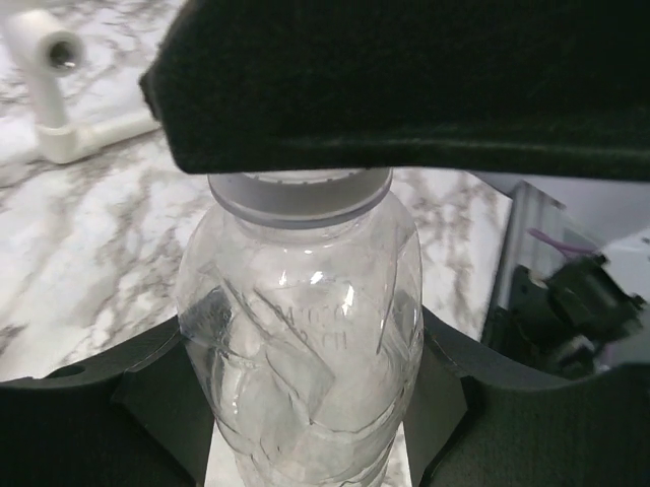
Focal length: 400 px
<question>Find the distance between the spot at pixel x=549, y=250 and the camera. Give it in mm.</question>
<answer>~625 millimetres</answer>
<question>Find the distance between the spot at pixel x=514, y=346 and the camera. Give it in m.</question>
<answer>~0.474 metres</answer>
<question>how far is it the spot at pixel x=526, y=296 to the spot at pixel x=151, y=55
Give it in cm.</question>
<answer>~61.4 centimetres</answer>
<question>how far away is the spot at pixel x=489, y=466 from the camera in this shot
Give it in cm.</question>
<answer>~6.4 centimetres</answer>
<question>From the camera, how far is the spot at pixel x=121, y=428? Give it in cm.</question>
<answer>~7.0 centimetres</answer>
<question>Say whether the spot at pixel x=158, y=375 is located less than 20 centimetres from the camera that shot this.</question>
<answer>Yes</answer>
